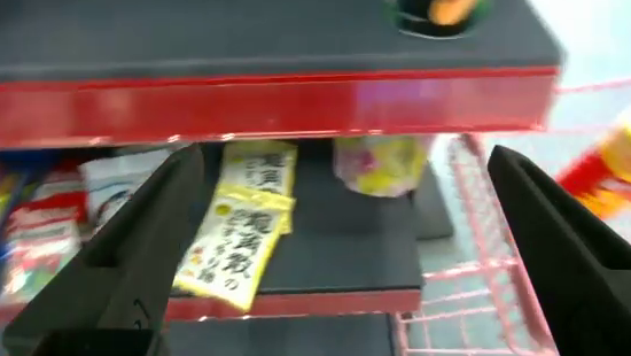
- Not the pixel distance, the real one: how far is the surface at [238, 69] from the surface at [202, 263], in cm? Just the number.
= 41.4
- Depth estimate for the surface at [202, 263], please. (Unit: cm) Just the number.
= 56.6
- How far is the surface at [238, 69] from where the picture was taken, in cm? Just the number.
= 22.1
- I want to know how far the surface at [12, 131] is from the surface at [278, 262]. (Unit: cm) Just the number.
= 41.6
